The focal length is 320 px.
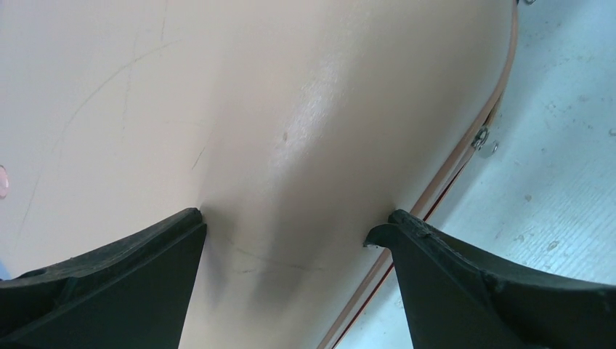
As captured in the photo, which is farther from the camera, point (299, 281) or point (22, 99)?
point (22, 99)

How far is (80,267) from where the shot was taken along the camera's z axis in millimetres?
78

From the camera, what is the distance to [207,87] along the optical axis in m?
0.16

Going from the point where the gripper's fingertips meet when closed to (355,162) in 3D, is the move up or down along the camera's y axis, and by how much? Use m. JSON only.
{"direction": "up", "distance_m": 0.023}

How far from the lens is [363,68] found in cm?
12.3

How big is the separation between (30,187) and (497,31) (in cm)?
31.8

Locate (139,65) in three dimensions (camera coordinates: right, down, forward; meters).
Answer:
(-0.099, -0.067, 0.185)

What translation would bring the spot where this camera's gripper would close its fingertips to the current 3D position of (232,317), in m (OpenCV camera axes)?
(-0.031, 0.050, 0.003)

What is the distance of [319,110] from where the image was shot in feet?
0.42

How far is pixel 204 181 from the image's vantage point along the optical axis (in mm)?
158

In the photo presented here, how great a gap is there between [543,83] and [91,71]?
1.162ft

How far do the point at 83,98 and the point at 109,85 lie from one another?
28 millimetres

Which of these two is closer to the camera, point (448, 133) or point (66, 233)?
point (448, 133)

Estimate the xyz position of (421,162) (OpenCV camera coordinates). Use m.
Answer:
(0.048, -0.007, 0.131)

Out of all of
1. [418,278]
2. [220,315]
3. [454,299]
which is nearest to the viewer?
[454,299]

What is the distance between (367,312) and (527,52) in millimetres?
301

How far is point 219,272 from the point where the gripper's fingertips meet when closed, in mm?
46

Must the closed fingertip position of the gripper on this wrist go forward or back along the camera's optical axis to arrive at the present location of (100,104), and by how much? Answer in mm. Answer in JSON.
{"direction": "forward", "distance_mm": 53}

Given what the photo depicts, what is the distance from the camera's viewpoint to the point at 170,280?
0.366 ft

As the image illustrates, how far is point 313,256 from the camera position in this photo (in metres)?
0.14

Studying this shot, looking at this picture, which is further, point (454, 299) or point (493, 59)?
point (493, 59)

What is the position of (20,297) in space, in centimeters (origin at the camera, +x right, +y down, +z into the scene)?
(-5.0, 2.1, 5.4)

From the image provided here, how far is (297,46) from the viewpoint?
0.13 m

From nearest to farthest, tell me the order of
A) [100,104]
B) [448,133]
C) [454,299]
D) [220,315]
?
[454,299] < [448,133] < [220,315] < [100,104]

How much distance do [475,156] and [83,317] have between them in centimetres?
31.4

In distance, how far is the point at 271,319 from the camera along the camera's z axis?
0.15 metres

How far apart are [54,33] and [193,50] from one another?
0.471ft
